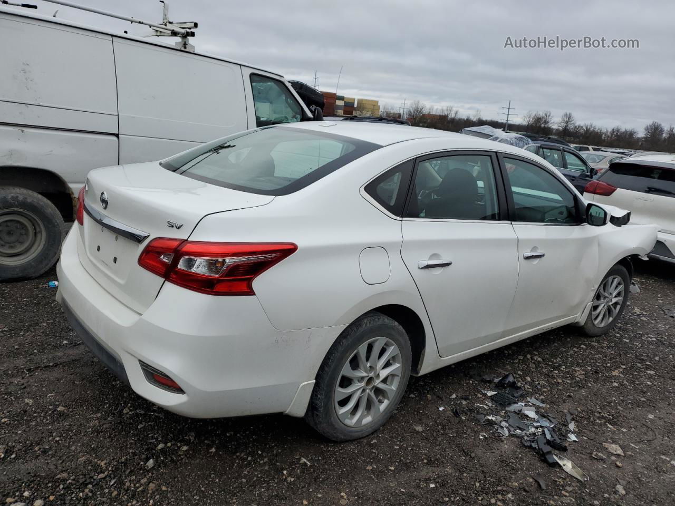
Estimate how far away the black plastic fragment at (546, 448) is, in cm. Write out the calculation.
Endpoints: (538, 435), (553, 466)
True size ≈ 18.9 cm
Size in pixels = sqrt((553 - 538)^2 + (466 - 435)^2) = 34 px
Focal length ≈ 530 px
Distance from the camera = focal length * true size / size in pixels = 530 * 18.9 / 34 = 294.6 cm
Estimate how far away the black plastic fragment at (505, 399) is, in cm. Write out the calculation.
Endpoints: (490, 396), (517, 402)
True size ≈ 17.8 cm
Size in pixels = sqrt((517 - 490)^2 + (402 - 396)^2) = 28 px
Distance from the camera = focal length * true size / size in pixels = 530 * 17.8 / 28 = 336.9 cm
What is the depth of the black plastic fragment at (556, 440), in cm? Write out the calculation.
Endpoints: (544, 428), (564, 451)
True size ≈ 17.8 cm
Size in pixels = sqrt((564 - 544)^2 + (451 - 428)^2) = 30 px
Distance from the camera = focal length * true size / size in pixels = 530 * 17.8 / 30 = 314.5 cm
